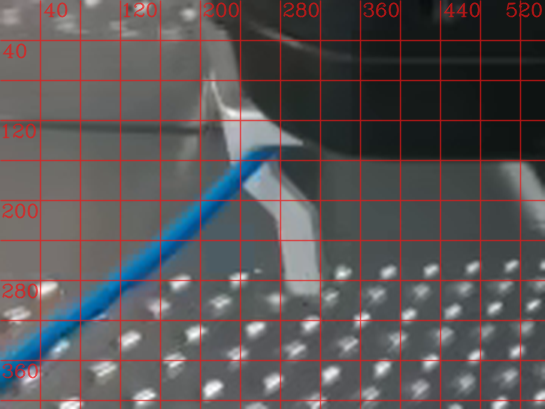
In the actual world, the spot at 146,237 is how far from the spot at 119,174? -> ~2.8 centimeters.
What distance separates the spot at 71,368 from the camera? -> ~26.7 centimeters.
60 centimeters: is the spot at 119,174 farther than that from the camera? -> No.
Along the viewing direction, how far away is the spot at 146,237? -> ~30.9 centimeters.
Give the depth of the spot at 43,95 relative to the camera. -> ~33.9 centimeters.
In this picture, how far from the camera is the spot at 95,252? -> ~29.8 centimeters.
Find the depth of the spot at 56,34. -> ~36.3 centimeters.
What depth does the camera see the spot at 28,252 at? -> ~29.0 centimeters.
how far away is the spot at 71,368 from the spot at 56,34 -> ~14.7 centimeters.
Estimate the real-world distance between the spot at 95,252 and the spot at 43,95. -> ~7.1 centimeters.
